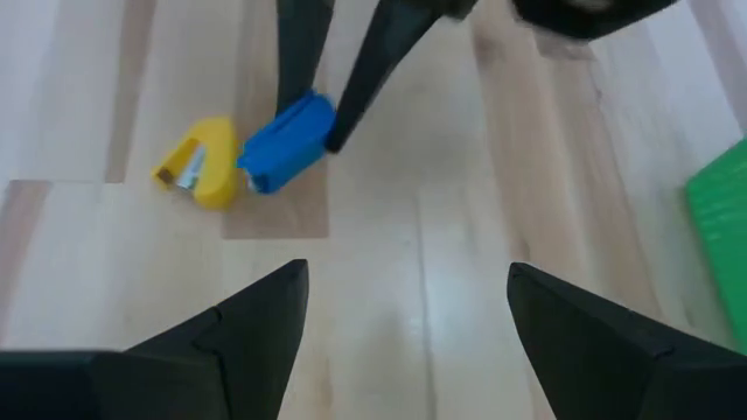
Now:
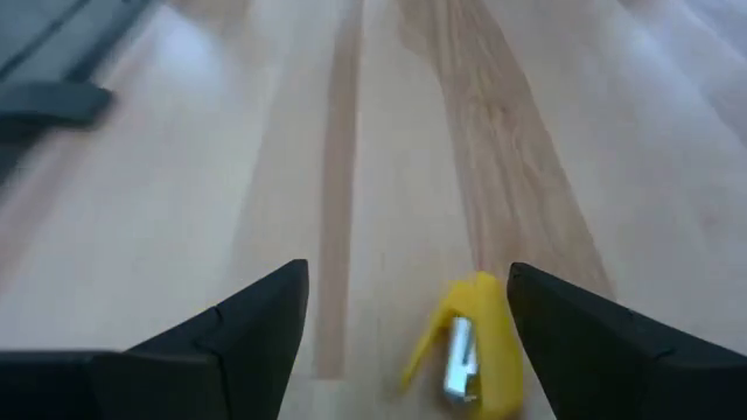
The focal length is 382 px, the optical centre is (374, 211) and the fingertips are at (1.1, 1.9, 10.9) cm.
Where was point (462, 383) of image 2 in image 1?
[190, 181]
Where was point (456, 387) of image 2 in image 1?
[187, 184]
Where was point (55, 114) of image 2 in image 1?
out of view
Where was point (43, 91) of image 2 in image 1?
out of view
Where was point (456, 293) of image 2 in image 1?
[199, 127]
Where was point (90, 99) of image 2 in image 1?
out of view
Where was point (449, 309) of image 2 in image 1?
[192, 138]
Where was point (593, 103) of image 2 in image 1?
out of view
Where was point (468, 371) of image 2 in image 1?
[195, 175]
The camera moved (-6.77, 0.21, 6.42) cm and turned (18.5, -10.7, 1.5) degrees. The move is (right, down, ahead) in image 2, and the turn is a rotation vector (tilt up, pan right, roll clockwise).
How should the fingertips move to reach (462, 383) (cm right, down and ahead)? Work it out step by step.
In image 1: (190, 181)
Lens distortion: small
Corrected for the turn = (190, 181) rotated by (-18.5, 10.7, -1.5) degrees = (269, 308)
Shift in x = 269 - 462 = -193 px
Pixels from centre = 269 - 374 = -105 px
Depth = (focal length * move right - pixels from centre * move ahead) / shift = (382 * (-6.77) - (-105) * 6.42) / (-193) = (-2586.14 - (-674.1)) / (-193) = -1912.04 / (-193) = 9.9 cm
Right of the camera = (x - centre x) * depth / focal length = (462 - 374) * 9.9 / 382 = 2.3 cm
Down from the camera = (y - centre y) * depth / focal length = (383 - 211) * 9.9 / 382 = 4.5 cm
From the fingertips = (right, down, depth) - fingertips = (2.3, 4.5, 9.9) - (1.1, 1.9, 10.9) = (1.2, 2.6, -1.0) cm
Between the fingers? no
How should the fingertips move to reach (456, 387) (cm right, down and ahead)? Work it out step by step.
In image 1: (187, 184)
Lens distortion: small
Corrected for the turn = (187, 184) rotated by (-18.5, 10.7, -1.5) degrees = (266, 311)
Shift in x = 266 - 456 = -190 px
Pixels from centre = 266 - 374 = -108 px
Depth = (focal length * move right - pixels from centre * move ahead) / shift = (382 * (-6.77) - (-108) * 6.42) / (-190) = (-2586.14 - (-693.36)) / (-190) = -1892.78 / (-190) = 10.0 cm
Right of the camera = (x - centre x) * depth / focal length = (456 - 374) * 10.0 / 382 = 2.1 cm
Down from the camera = (y - centre y) * depth / focal length = (387 - 211) * 10.0 / 382 = 4.6 cm
From the fingertips = (right, down, depth) - fingertips = (2.1, 4.6, 10.0) - (1.1, 1.9, 10.9) = (1.0, 2.7, -0.9) cm
Between the fingers? no
